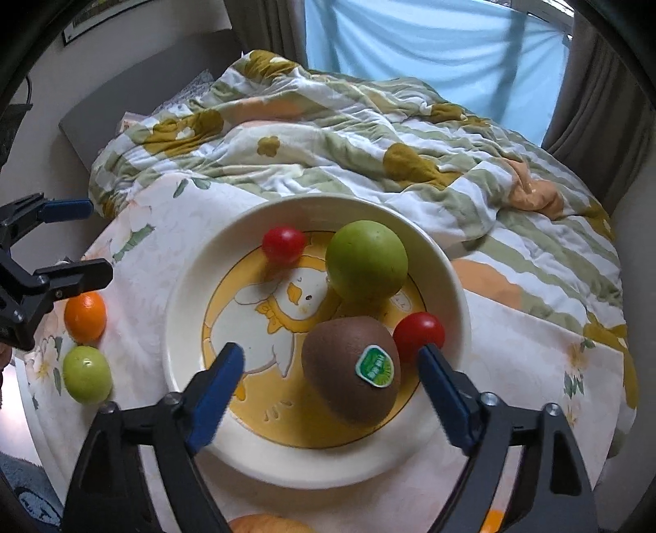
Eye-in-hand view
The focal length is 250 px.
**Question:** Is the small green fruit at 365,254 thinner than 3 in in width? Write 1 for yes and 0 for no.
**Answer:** 1

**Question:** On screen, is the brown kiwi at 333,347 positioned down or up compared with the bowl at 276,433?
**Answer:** up

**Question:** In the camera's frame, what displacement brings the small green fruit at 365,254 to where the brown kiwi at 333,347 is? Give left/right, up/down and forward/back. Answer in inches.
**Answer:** 0.7 left, 1.9 down, 0.9 back

